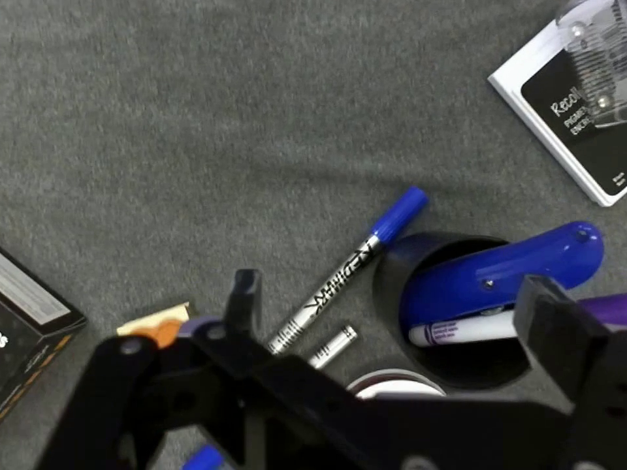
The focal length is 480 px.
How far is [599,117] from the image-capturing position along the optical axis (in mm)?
323

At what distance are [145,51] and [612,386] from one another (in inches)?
13.71

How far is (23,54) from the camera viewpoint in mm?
344

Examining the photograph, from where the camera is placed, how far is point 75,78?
1.132 feet

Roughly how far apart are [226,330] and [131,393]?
2.8 cm

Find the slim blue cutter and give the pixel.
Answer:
(514, 271)

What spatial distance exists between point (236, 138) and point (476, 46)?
0.185 metres

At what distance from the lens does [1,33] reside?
0.344m

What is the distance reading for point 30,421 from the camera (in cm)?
35.3

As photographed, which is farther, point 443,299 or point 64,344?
point 64,344

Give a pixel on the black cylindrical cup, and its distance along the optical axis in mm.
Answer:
(389, 290), 283 mm

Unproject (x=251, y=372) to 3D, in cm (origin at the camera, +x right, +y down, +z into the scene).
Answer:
(-1.2, 2.7, 9.2)

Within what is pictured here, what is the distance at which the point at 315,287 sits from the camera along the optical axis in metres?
0.352

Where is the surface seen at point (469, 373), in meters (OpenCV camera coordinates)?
(0.089, 0.078, 0.273)

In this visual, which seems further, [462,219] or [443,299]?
[462,219]

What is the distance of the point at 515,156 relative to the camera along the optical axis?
0.350 metres

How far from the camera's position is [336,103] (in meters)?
0.347

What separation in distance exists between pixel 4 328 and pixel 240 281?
0.748ft

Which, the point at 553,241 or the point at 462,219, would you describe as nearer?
the point at 553,241
